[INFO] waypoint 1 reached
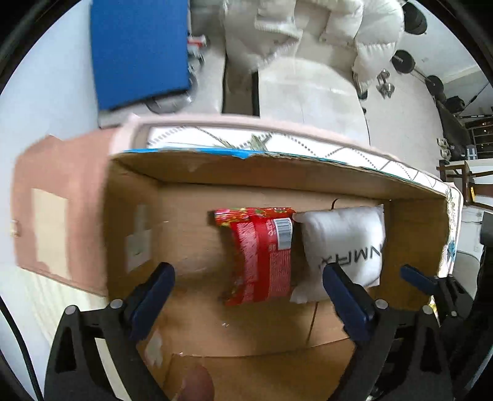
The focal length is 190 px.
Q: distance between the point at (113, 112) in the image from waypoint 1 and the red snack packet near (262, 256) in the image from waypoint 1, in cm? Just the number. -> 58
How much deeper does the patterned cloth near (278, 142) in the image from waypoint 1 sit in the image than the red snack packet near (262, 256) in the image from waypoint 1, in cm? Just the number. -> 3
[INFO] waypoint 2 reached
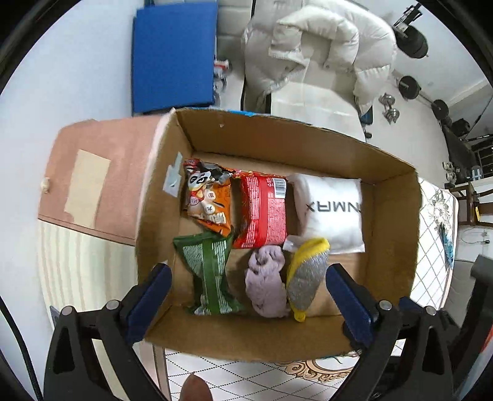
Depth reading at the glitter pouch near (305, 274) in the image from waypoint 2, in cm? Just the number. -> 20
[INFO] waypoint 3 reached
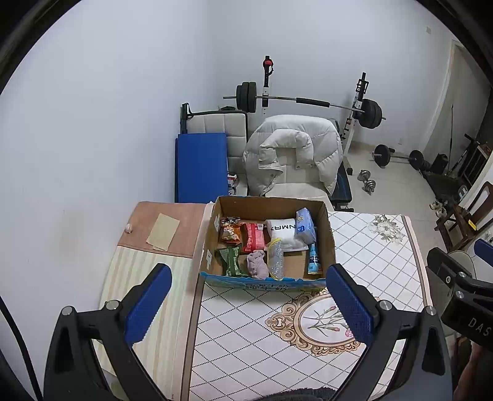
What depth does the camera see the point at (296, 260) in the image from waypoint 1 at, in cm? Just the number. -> 19
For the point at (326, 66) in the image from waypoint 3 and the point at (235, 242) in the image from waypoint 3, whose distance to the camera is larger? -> point at (326, 66) in the image from waypoint 3
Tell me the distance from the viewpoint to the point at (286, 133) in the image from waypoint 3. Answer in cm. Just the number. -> 89
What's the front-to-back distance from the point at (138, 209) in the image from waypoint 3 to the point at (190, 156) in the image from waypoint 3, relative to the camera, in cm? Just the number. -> 32
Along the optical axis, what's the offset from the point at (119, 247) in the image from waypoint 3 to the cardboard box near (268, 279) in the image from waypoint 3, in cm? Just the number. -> -17
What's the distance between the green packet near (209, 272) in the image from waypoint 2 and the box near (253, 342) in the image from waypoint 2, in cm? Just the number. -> 10
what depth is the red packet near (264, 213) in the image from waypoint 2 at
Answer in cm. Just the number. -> 23
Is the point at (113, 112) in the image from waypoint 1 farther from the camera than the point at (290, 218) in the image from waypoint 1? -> yes
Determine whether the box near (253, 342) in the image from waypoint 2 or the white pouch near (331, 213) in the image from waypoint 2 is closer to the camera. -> box
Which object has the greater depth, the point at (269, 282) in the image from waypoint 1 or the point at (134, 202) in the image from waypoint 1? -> point at (269, 282) in the image from waypoint 1
